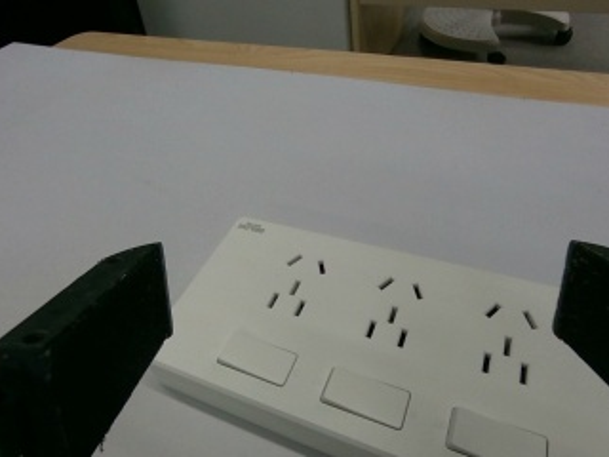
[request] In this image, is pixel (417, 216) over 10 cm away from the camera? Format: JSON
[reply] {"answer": true}
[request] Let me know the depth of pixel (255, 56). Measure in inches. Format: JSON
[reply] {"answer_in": 18.4}
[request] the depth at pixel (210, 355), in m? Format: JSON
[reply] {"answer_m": 0.165}
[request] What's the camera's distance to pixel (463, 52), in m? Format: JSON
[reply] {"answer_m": 1.618}
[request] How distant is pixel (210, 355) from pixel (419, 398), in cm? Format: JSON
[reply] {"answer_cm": 8.1}
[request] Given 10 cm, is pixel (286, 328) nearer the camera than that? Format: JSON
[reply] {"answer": false}
